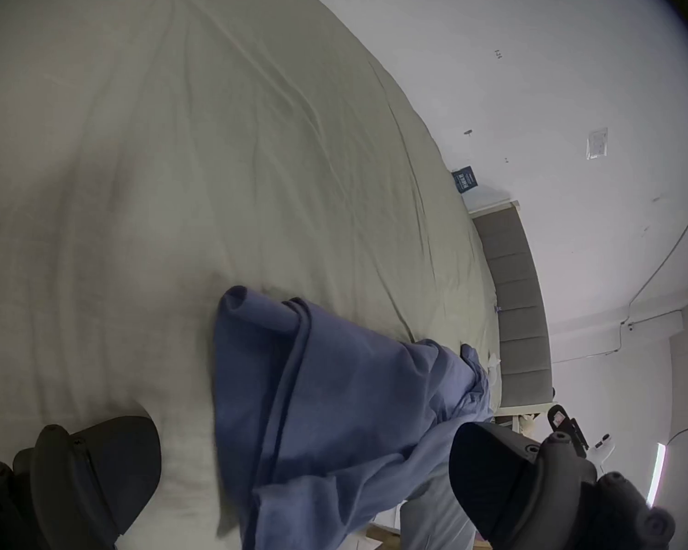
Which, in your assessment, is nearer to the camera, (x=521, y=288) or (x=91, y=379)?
(x=91, y=379)

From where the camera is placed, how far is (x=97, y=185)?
76 millimetres

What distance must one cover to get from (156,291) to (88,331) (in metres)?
0.04

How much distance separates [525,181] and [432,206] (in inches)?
49.25

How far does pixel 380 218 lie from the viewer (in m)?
0.30

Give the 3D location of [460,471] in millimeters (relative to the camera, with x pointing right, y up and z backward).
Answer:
(43, -66, -68)

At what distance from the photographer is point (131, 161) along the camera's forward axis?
91 mm

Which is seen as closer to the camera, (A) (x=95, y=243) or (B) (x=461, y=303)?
(A) (x=95, y=243)

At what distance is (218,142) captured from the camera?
0.449 feet

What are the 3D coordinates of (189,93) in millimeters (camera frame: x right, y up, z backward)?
(-94, 122, -123)

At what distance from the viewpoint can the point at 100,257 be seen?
0.245 feet

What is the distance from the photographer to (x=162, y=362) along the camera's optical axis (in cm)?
8.7

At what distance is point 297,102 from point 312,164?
0.08 m

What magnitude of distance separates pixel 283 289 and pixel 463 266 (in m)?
0.70

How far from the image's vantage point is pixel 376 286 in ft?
0.83

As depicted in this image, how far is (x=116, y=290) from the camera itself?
3.07 inches

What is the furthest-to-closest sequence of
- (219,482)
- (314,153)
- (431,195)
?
(431,195) → (314,153) → (219,482)

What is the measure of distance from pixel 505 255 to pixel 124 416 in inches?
63.52

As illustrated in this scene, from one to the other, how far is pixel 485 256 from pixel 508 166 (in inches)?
21.30

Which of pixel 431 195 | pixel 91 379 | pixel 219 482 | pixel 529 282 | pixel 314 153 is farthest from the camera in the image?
pixel 529 282

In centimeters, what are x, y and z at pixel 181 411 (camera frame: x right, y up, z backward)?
(-7.0, -5.9, -8.8)

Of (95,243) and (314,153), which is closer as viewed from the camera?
(95,243)

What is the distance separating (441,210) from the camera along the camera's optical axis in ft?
2.13
